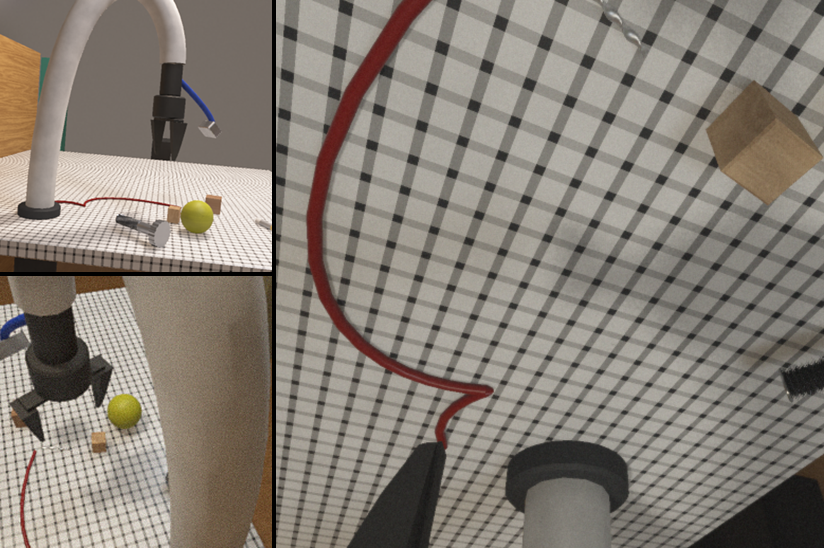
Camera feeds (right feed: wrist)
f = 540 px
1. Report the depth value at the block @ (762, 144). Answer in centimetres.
18 cm
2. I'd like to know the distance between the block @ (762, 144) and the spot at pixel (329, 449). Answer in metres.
0.35 m
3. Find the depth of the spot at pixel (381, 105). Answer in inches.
8 in
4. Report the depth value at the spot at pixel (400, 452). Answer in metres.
0.39 m
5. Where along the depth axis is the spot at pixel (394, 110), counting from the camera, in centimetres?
21 cm
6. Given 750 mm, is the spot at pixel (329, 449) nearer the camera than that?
yes
